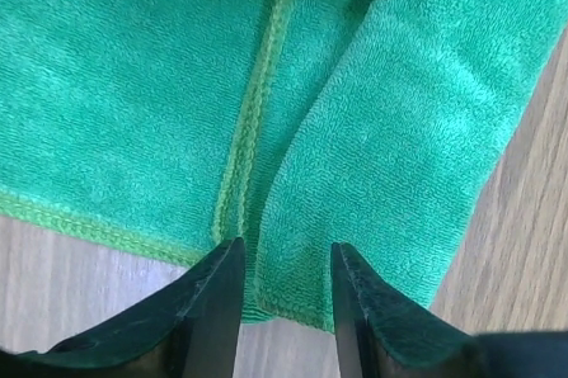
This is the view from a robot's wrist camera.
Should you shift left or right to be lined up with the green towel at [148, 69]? left
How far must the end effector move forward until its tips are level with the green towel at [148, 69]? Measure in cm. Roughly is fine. 6 cm
